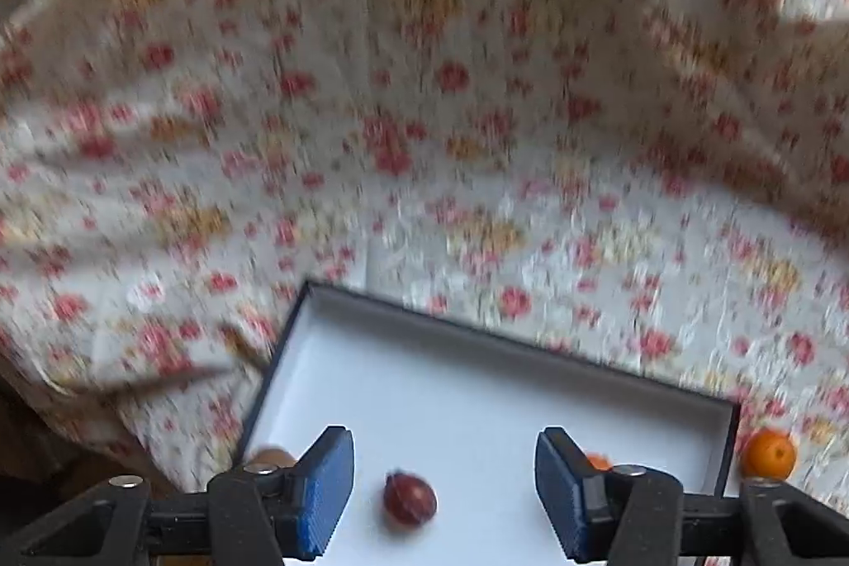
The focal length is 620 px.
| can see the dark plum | yes |
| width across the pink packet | no pink packet visible |
